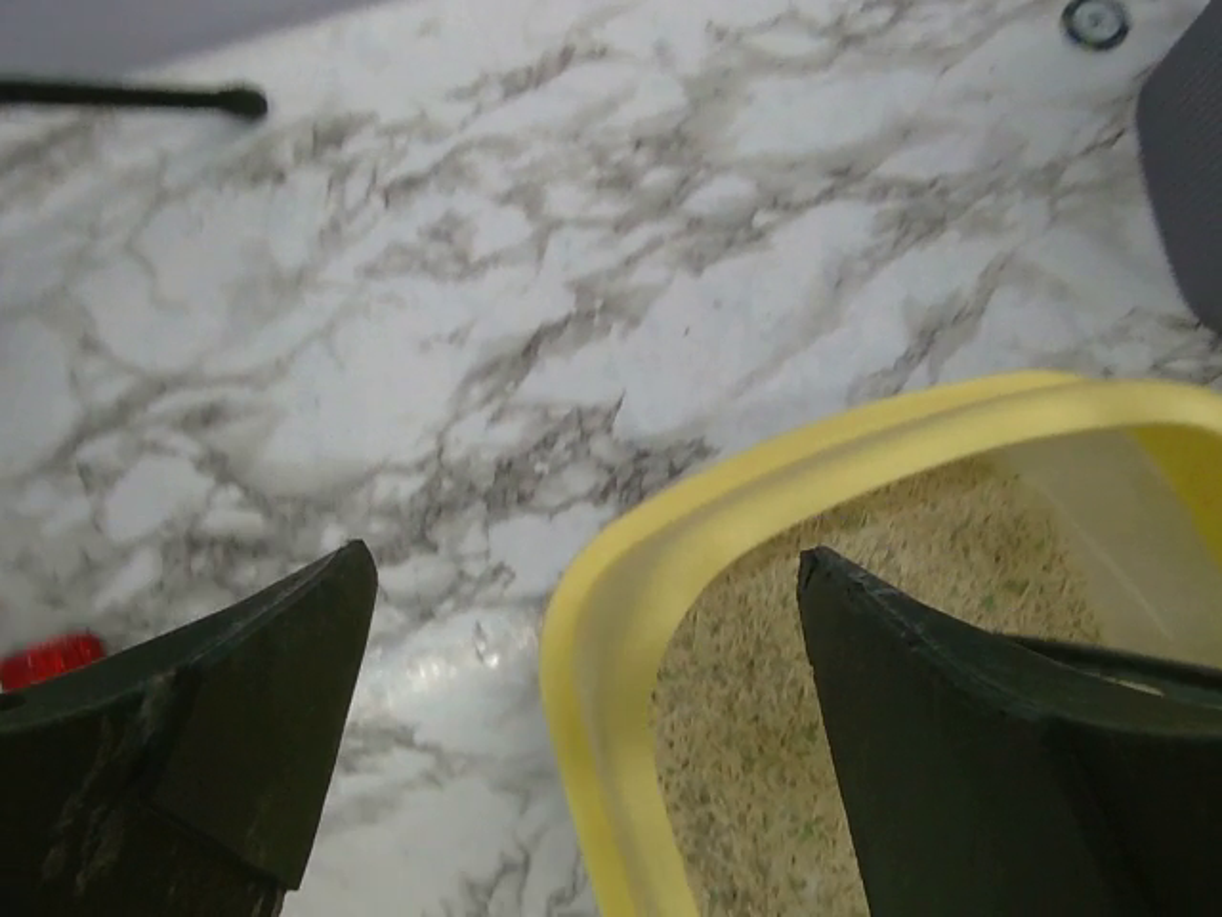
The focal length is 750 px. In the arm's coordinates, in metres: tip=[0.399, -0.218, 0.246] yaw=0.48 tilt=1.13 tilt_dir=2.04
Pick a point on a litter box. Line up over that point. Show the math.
Litter box: at (663, 553)
Going straight down, the gripper lands at: (593, 608)
Offset right in the image ≈ 0.022 m
Offset up in the image ≈ 0.014 m
Image right, in the arm's axes = (cos(yaw), sin(yaw)) = (cos(0.48), sin(0.48)) = (0.887, 0.462)
Image up, in the arm's axes = (-sin(yaw), cos(yaw)) = (-0.462, 0.887)
Move = offset right × image right + offset up × image up = 0.022 × (0.887, 0.462) + 0.014 × (-0.462, 0.887) = (0.013, 0.023) m
Goal = tip + move = (0.399, -0.218) + (0.013, 0.023) = (0.412, -0.195) m
Distance to move = √(0.013² + 0.023²) = 0.026 m
Lined up to begin with (within 0.02 m)? 0.026 ≥ 0.02, so no
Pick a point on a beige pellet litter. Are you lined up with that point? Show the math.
Beige pellet litter: at (961, 535)
Going straight down, the gripper lands at: (593, 608)
Offset right in the image ≈ 0.174 m
Offset up in the image ≈ 0.038 m
Image right, in the arm's axes = (cos(yaw), sin(yaw)) = (cos(0.48), sin(0.48)) = (0.887, 0.462)
Image up, in the arm's axes = (-sin(yaw), cos(yaw)) = (-0.462, 0.887)
Move = offset right × image right + offset up × image up = 0.174 × (0.887, 0.462) + 0.038 × (-0.462, 0.887) = (0.137, 0.114) m
Goal = tip + move = (0.399, -0.218) + (0.137, 0.114) = (0.536, -0.104) m
Distance to move = √(0.137² + 0.114²) = 0.178 m
Lined up (within 0.02 m)? 0.178 ≥ 0.02, so no
